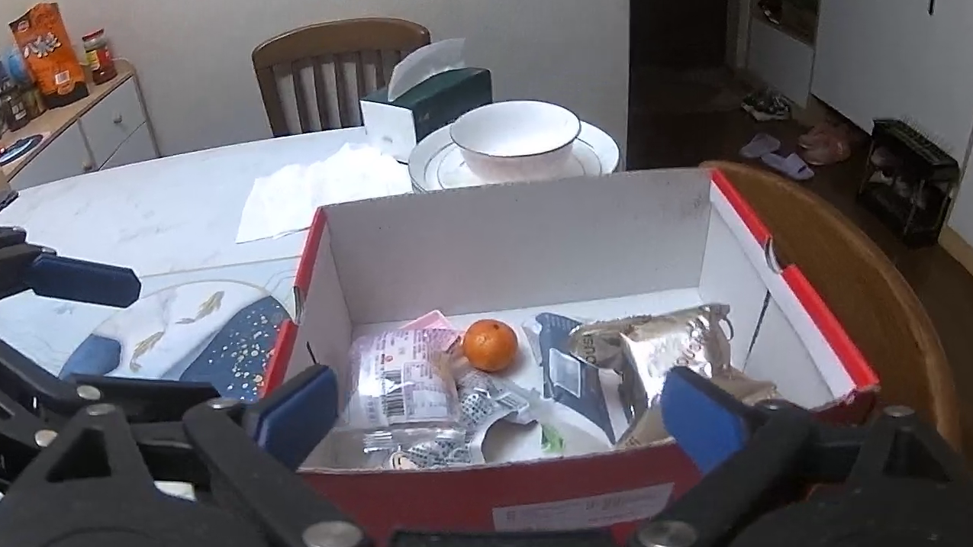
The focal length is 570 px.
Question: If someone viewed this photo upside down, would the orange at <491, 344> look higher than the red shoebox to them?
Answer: yes

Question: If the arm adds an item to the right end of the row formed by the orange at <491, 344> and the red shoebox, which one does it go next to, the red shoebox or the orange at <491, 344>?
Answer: the red shoebox

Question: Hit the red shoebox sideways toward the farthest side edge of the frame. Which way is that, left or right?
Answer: left

